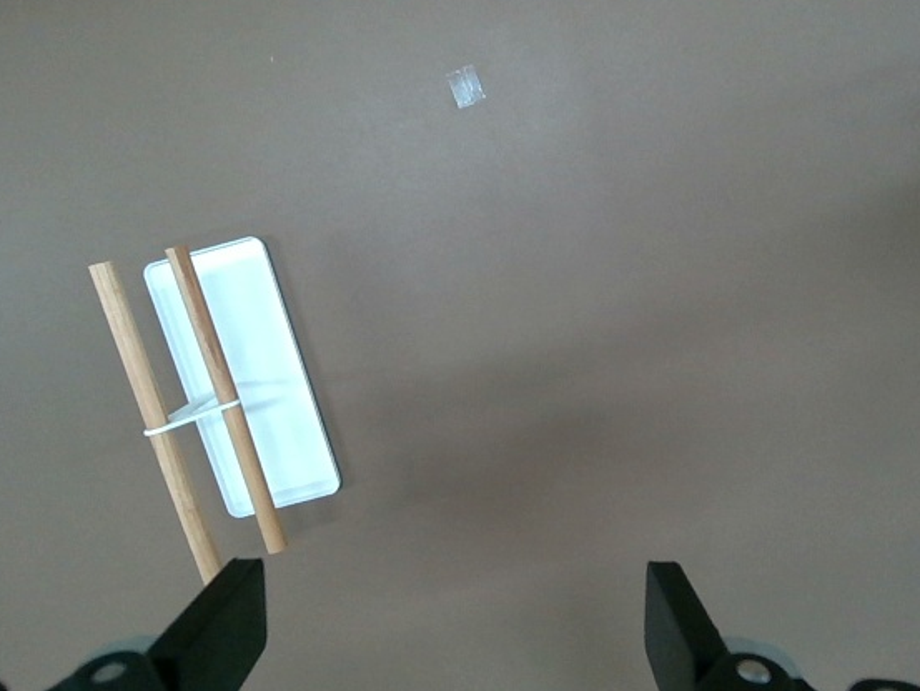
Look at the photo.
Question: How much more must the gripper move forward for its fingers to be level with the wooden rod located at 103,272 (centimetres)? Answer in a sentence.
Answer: Along the gripper's pointing direction, the wooden rod located at 103,272 lies ahead of the fingertips by 27.1 cm.

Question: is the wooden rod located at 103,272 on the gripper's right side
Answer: no

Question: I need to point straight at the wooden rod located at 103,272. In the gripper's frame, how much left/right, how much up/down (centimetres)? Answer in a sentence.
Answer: To center the wooden rod located at 103,272 on the tool axis, the gripper moves 25.5 cm to the left and 7.6 cm up.

